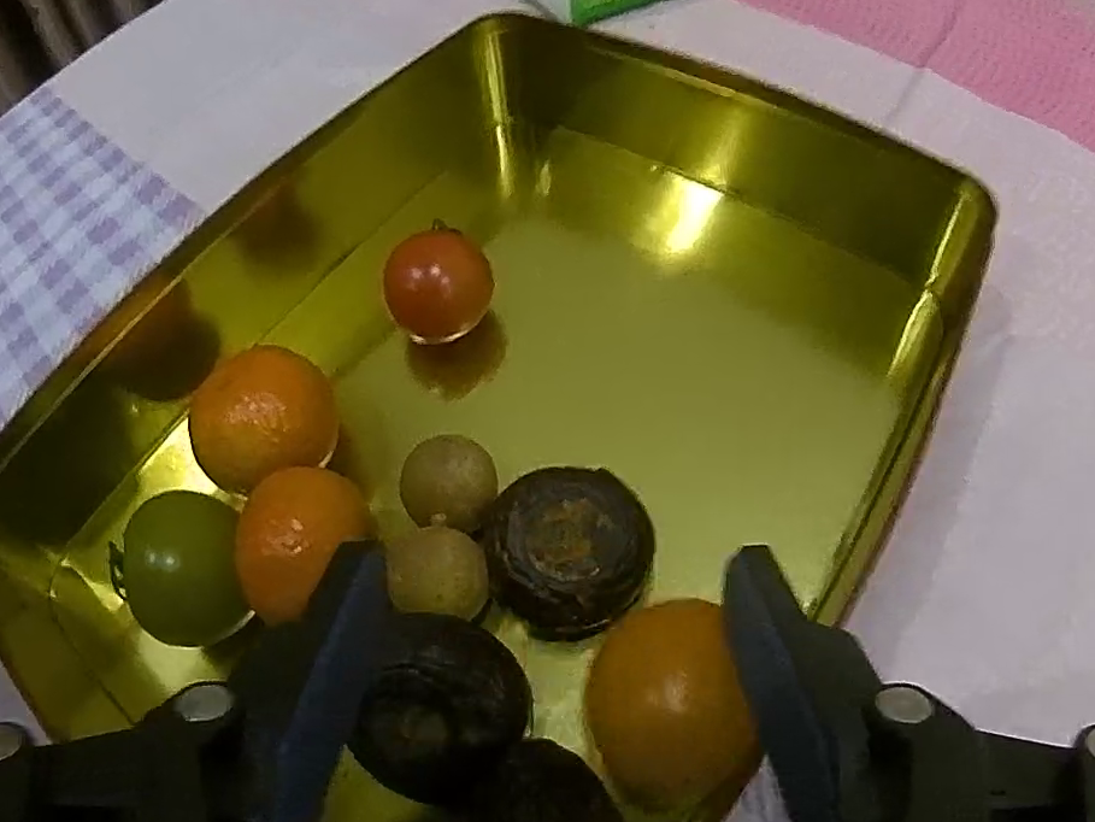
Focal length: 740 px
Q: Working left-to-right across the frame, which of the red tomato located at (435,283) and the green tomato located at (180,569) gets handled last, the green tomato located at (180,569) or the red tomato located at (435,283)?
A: The red tomato.
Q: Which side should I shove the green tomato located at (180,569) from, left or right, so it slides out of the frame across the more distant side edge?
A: Left.
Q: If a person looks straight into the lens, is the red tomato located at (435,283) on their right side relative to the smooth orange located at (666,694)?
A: Yes.
